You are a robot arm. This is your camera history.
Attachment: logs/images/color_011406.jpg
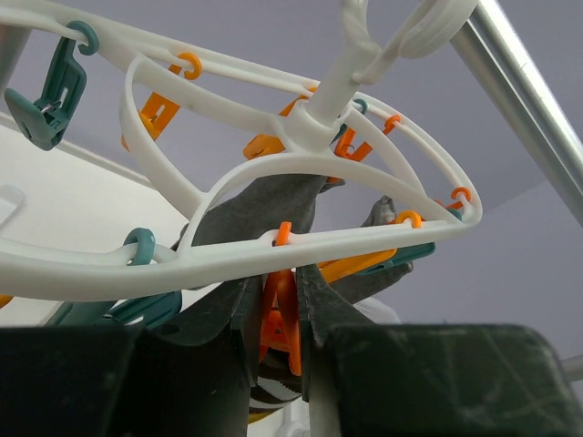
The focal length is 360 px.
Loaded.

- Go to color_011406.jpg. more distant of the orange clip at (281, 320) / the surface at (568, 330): The surface at (568, 330).
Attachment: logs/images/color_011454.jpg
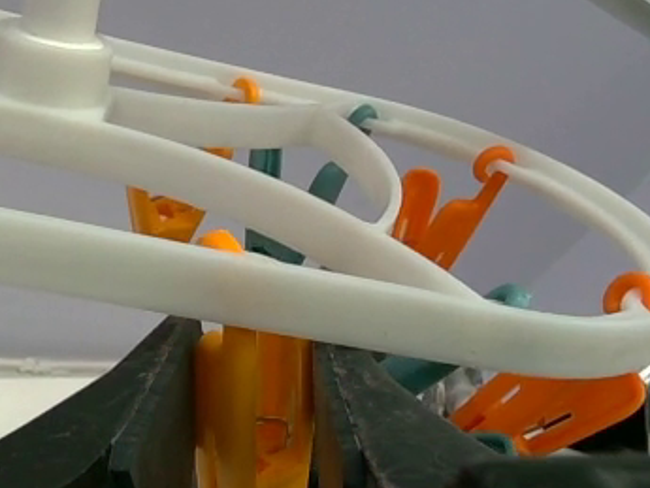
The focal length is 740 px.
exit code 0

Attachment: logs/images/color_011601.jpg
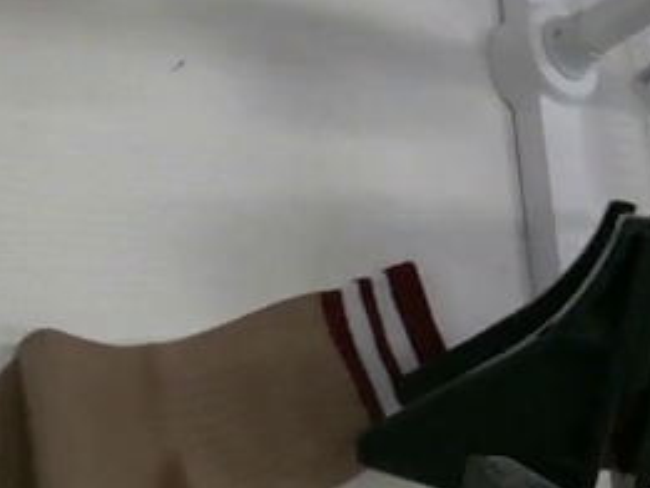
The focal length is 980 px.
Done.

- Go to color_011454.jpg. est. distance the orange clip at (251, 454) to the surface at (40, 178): 42.6 cm.
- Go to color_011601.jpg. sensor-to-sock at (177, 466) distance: 33.4 cm.
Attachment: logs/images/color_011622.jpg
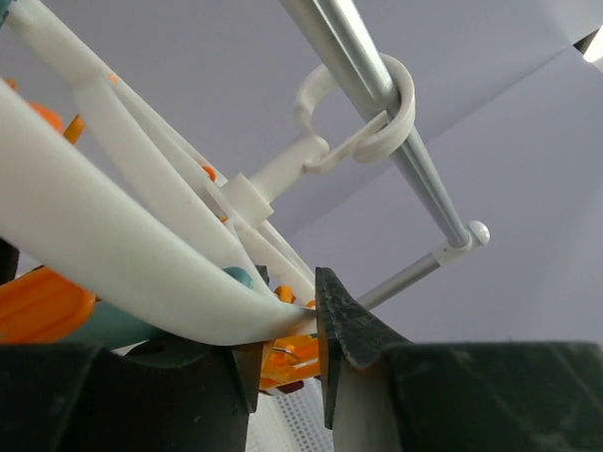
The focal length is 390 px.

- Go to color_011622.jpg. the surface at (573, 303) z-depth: 73.1 cm.
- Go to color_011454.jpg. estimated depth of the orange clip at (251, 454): 13.3 cm.
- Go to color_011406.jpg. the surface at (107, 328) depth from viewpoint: 3.4 cm.
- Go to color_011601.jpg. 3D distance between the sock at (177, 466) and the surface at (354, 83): 21.1 cm.
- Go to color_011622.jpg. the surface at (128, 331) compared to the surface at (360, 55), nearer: The surface at (128, 331).
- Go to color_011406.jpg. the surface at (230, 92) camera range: 52.5 cm.
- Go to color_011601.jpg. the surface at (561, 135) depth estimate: 53.2 cm.
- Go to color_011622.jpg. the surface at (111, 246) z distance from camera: 6.4 cm.
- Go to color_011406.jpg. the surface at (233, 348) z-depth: 6.8 cm.
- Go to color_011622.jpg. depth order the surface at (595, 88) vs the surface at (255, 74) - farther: The surface at (595, 88).
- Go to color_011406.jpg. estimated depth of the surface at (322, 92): 15.2 cm.
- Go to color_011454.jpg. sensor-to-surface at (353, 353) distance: 11.8 cm.
